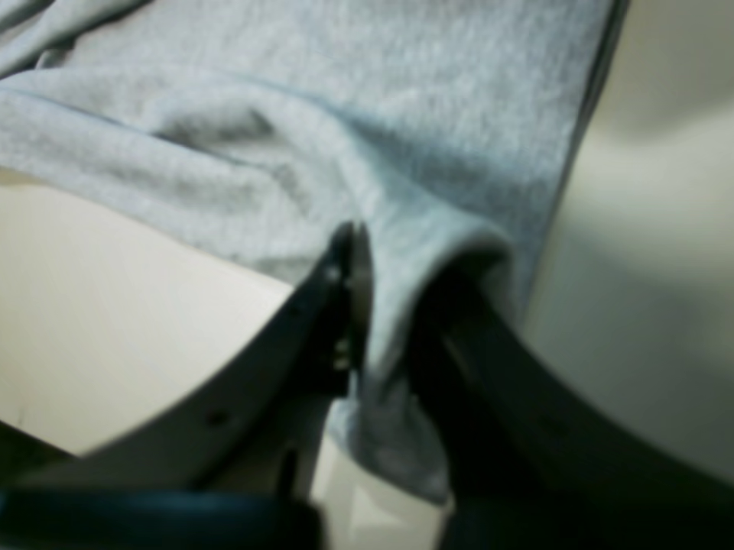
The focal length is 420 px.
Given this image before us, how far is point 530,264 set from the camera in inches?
5.54

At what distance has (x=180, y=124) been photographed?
196mm

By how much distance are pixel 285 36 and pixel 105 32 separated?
126 millimetres

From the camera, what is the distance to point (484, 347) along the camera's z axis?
0.238ft

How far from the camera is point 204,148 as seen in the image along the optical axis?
196 mm

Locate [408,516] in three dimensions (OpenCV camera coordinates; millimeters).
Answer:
(16, 90, 155)

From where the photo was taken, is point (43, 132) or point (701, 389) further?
point (43, 132)

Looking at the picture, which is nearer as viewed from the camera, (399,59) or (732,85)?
(732,85)

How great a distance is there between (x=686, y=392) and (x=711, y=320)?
2.2 centimetres

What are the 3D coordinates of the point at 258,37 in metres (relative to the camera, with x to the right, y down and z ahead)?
(-0.051, -0.114, 0.202)

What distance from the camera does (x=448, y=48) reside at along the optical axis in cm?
15.6

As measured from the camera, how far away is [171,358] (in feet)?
0.715

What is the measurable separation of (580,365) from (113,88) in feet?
0.838

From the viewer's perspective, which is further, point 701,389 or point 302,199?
point 302,199

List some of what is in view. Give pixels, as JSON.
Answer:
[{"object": "t-shirt", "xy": [290, 122]}]

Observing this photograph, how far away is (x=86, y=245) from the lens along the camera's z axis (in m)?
0.254

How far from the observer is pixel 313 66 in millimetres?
184

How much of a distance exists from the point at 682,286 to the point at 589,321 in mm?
28
